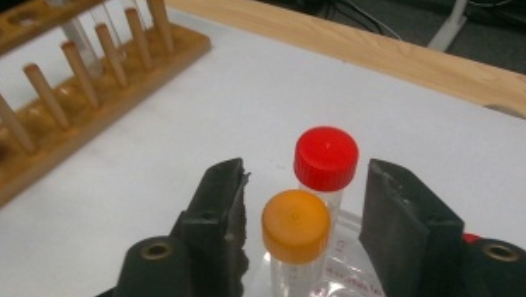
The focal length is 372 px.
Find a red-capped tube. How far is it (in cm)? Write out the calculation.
Pixel: (325, 159)
Edges: (325, 127), (325, 192)
Apparent span = 192 - 127 = 65 px
Actual span ≈ 2.2 cm
Depth = focal length × actual span / apparent span = 372 × 2.2 / 65 = 12.6 cm
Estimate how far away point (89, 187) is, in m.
0.274
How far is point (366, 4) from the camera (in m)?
1.683
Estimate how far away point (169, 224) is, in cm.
25.2
